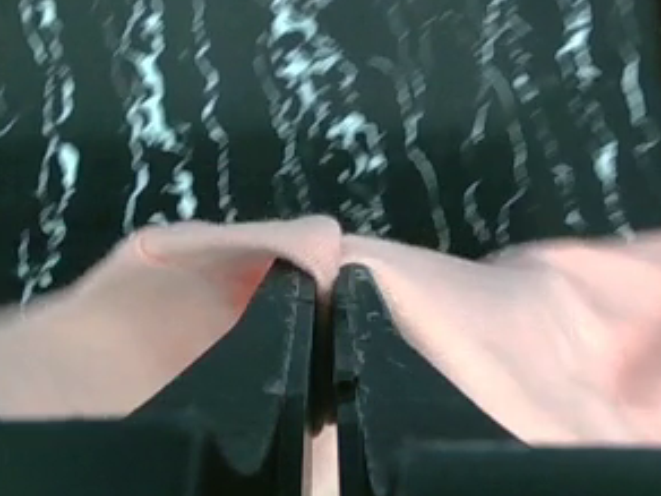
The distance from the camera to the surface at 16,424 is 0.036 meters.
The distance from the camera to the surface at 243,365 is 0.096 meters.
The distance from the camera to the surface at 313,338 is 0.105 meters.
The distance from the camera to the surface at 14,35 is 0.535 meters.
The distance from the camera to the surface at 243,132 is 0.561 meters.
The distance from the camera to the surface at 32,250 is 0.512 meters.
